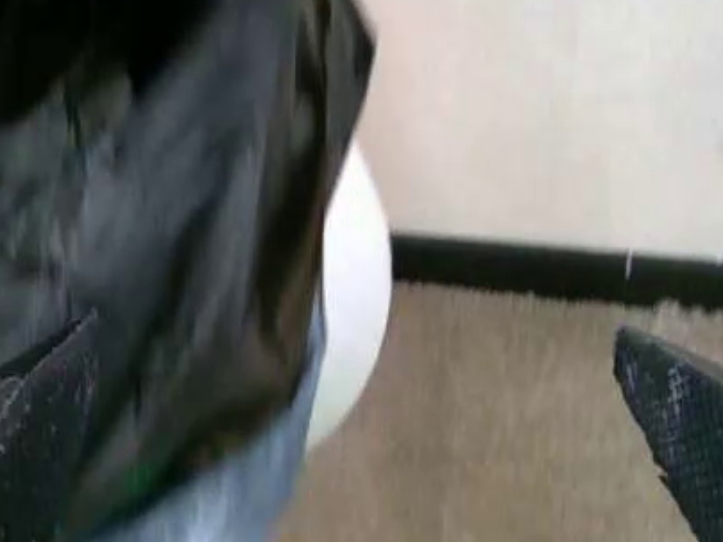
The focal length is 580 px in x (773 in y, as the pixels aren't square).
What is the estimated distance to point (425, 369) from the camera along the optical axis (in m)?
0.614

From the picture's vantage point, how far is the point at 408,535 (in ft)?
1.708

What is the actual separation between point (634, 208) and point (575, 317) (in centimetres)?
10.1

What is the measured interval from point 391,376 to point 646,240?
10.37 inches

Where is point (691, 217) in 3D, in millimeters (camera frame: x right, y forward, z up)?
(298, 568, 35)

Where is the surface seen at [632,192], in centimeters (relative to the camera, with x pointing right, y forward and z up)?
(24.4, 56.4, 5.3)

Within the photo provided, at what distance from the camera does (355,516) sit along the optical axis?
535mm

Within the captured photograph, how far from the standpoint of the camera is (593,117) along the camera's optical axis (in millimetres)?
528

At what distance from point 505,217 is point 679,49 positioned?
18.2 centimetres

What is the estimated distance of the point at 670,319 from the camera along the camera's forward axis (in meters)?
0.616

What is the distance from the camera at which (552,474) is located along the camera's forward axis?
54.3cm

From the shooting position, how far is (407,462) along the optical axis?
0.560 m

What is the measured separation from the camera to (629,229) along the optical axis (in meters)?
0.589

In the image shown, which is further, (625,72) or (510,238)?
(510,238)

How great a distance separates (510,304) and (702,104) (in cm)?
22.0

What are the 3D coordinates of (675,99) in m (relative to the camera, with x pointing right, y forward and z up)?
(0.250, 0.506, 0.103)

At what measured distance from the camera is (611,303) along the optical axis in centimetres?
63.1

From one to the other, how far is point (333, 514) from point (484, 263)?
0.256 m

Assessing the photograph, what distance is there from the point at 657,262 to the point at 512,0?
25.7cm
